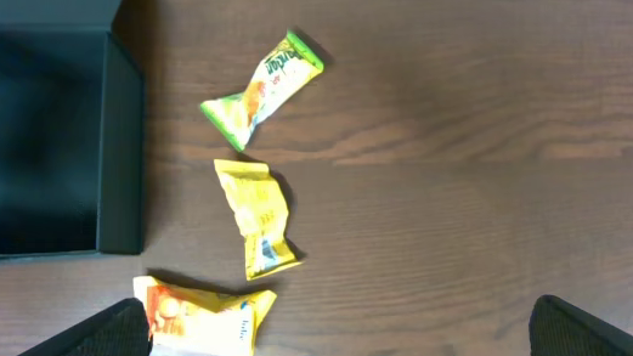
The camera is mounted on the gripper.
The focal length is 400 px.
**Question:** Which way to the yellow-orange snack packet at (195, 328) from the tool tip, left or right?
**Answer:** Left.

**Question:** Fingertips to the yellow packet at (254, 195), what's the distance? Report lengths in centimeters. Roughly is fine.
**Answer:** About 27 cm.

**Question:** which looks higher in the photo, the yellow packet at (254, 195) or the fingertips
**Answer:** The yellow packet at (254, 195).

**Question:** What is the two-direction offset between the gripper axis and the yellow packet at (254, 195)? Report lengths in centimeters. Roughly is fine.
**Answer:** Left: 7 cm, down: 9 cm.

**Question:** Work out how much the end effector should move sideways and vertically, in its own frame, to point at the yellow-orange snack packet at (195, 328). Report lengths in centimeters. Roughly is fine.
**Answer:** Left: 12 cm, down: 17 cm.

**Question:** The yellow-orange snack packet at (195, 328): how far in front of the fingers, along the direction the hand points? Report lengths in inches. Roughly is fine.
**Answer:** About 7 in.

